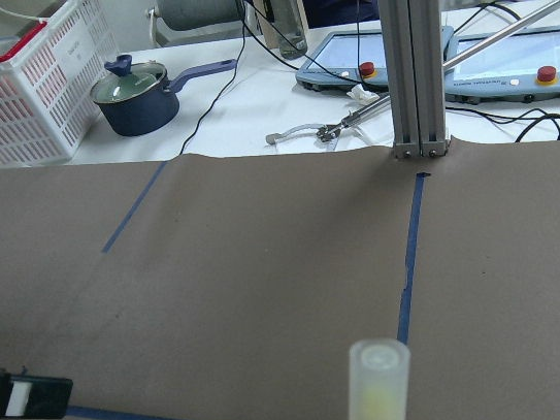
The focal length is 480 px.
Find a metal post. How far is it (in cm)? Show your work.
Location: (412, 76)
Edge pixels: (388, 80), (443, 76)
Apparent size = √((443 - 388)² + (80 - 76)²) = 55 px
Actual size ≈ 6.2 cm
Depth = focal length × actual size / apparent size = 480 × 6.2 / 55 = 54.1 cm
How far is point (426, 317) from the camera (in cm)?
45.3
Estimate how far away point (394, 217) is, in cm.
55.5
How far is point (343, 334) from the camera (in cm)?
45.9
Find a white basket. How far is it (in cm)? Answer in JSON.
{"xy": [40, 83], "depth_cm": 92.6}
